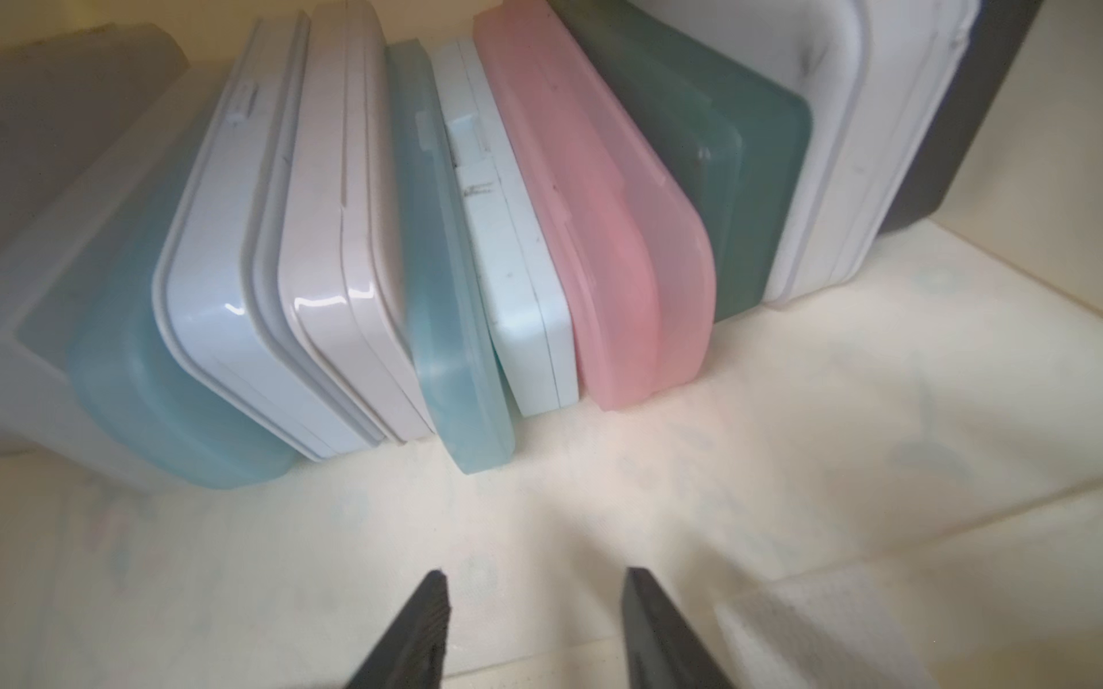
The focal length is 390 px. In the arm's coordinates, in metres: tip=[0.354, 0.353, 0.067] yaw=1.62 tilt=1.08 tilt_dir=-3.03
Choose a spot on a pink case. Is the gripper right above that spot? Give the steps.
Pink case: pixel (604, 238)
Where the gripper would land: (553, 603)
Error right in the image ≈ 0.023 m
Error up in the image ≈ 0.084 m
Image right, in the arm's axes = (cos(yaw), sin(yaw)) = (cos(1.62), sin(1.62)) = (-0.049, 0.999)
Image up, in the arm's axes = (-sin(yaw), cos(yaw)) = (-0.999, -0.049)
Move = error right · image right + error up · image up = 0.023 · (-0.049, 0.999) + 0.084 · (-0.999, -0.049) = (-0.085, 0.019) m
New position = tip + move = (0.354, 0.353) + (-0.085, 0.019) = (0.269, 0.372) m
Length of the move = √((-0.085)² + 0.019²) = 0.087 m
Lined up (within 0.02 m)? 0.087 ≥ 0.02, so no
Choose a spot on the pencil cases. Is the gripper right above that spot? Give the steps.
Pencil cases: pixel (520, 267)
Where the gripper would land: (553, 603)
Error right in the image ≈ -0.005 m
Error up in the image ≈ 0.083 m
Image right, in the arm's axes = (cos(yaw), sin(yaw)) = (cos(1.62), sin(1.62)) = (-0.049, 0.999)
Image up, in the arm's axes = (-sin(yaw), cos(yaw)) = (-0.999, -0.049)
Move = error right · image right + error up · image up = -0.005 · (-0.049, 0.999) + 0.083 · (-0.999, -0.049) = (-0.083, -0.009) m
New position = tip + move = (0.354, 0.353) + (-0.083, -0.009) = (0.271, 0.344) m
Length of the move = √((-0.083)² + (-0.009)²) = 0.083 m
Lined up (within 0.02 m)? 0.083 ≥ 0.02, so no
